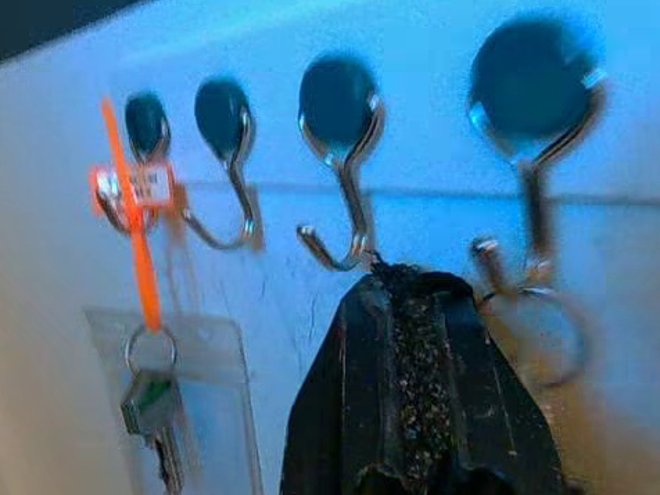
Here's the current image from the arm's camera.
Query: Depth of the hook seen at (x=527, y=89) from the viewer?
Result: I'd say 85 mm.
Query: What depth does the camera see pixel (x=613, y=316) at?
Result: Looks like 93 mm.
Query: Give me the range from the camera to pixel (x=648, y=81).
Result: 76 mm or so.
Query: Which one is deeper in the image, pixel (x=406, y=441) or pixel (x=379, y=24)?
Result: My answer is pixel (x=379, y=24).
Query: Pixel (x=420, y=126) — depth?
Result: Roughly 99 mm from the viewpoint.
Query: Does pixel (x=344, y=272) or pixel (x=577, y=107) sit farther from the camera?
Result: I think pixel (x=344, y=272).
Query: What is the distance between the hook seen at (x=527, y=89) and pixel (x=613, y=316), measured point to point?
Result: Somewhere around 41 mm.
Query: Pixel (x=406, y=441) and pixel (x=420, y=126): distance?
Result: 54 mm
